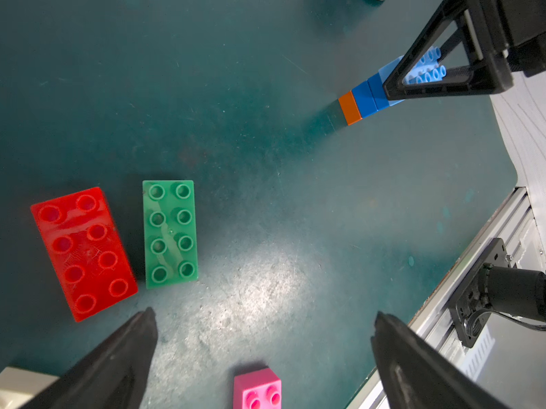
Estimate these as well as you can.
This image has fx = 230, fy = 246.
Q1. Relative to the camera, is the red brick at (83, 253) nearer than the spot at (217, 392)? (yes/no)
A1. Yes.

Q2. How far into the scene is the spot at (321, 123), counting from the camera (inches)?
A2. Somewhere near 9.5 in.

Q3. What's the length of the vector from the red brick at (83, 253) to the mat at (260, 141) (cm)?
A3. Roughly 14.5 cm.

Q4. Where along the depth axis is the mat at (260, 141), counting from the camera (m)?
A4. The depth is 0.203 m.

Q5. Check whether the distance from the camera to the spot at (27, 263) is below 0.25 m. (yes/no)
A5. Yes.

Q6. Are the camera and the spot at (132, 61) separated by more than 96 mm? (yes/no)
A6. Yes.

